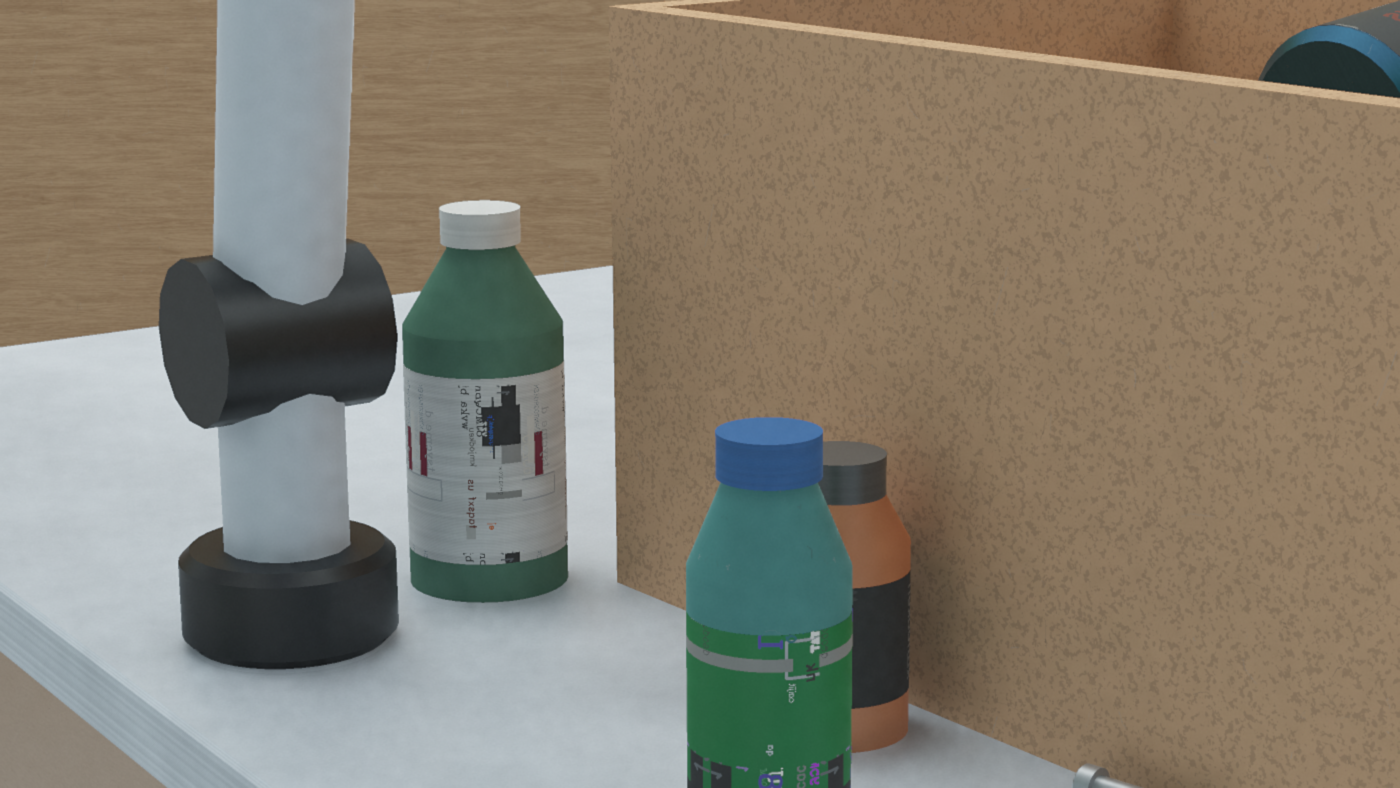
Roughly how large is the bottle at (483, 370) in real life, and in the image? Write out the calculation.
True span ≈ 15.0 cm
Edges: (479, 201), (490, 602)
Span in pixels = √((490 − 479)² + (602 − 201)²) = 401 px
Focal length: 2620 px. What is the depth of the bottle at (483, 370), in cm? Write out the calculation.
Depth = focal length × true span / span in pixels = 2620 × 15.0 / 401 = 98.0 cm
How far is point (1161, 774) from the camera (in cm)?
78.9
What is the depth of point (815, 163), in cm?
87.4
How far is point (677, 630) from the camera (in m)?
0.951
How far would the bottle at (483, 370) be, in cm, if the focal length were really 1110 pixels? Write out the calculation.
Depth = focal length × true span / span in pixels = 1110 × 15.0 / 401 = 41.5 cm
